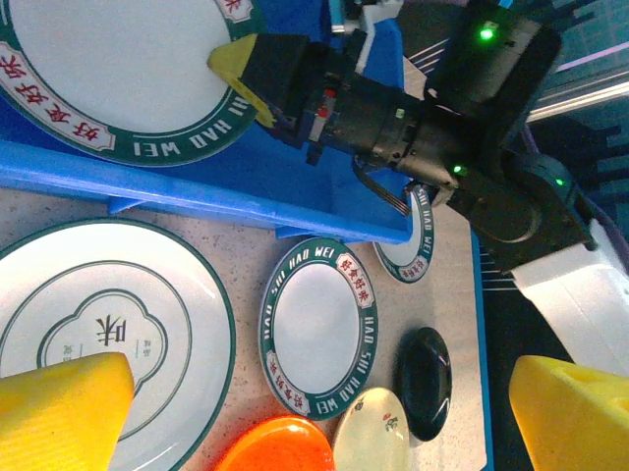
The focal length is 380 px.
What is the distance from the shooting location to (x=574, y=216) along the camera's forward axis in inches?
9.19

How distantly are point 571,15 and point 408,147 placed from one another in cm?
49.5

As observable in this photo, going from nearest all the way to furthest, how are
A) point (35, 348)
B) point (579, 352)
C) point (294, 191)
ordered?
point (35, 348), point (579, 352), point (294, 191)

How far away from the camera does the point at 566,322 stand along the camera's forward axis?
0.26m

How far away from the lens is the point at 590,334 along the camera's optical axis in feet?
0.83

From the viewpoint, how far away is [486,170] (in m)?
0.24

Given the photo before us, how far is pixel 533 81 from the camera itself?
0.714ft

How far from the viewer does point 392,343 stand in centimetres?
51.1

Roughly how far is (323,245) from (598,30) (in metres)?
0.57

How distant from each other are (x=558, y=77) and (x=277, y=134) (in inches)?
25.91

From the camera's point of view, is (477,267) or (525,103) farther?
(477,267)

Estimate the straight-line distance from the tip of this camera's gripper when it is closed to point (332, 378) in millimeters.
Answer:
331

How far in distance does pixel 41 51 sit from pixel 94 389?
0.22m

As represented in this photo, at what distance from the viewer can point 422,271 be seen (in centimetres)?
55.7

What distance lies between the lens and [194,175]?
12.18 inches

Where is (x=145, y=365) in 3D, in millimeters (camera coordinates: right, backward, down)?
(-117, -265, 91)

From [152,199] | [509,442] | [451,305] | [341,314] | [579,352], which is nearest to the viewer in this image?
[152,199]

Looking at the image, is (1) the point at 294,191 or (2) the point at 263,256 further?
(1) the point at 294,191

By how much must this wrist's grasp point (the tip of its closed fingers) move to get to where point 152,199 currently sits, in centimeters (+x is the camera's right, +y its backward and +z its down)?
(-8.3, -10.1, -5.2)

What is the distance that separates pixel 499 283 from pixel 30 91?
0.80 m

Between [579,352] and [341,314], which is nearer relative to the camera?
[579,352]

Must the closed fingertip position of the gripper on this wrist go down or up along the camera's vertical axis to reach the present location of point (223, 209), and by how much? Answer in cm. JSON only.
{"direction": "up", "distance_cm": 4.9}

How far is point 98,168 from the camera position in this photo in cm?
16.9

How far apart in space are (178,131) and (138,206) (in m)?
0.06

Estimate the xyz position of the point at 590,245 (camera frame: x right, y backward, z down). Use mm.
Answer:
(172, -236, 7)

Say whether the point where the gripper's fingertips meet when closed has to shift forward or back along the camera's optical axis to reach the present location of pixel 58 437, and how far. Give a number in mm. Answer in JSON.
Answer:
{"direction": "back", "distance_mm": 23}

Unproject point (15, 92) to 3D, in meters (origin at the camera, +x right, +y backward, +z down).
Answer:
(-0.158, -0.200, -0.075)
